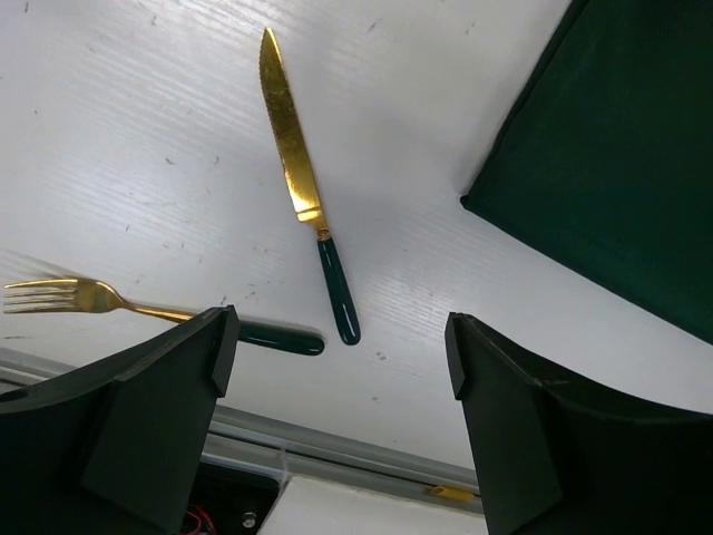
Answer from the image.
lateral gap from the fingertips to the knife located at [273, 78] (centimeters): left 4
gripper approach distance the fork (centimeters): 8
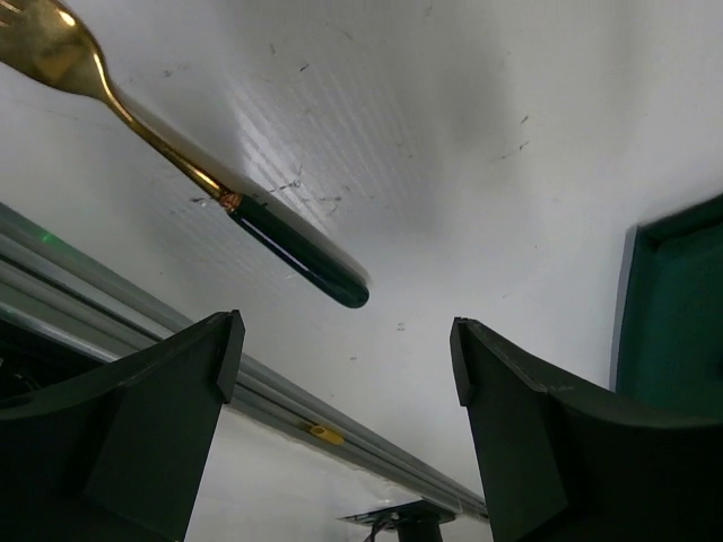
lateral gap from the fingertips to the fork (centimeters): left 8
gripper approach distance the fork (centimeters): 4
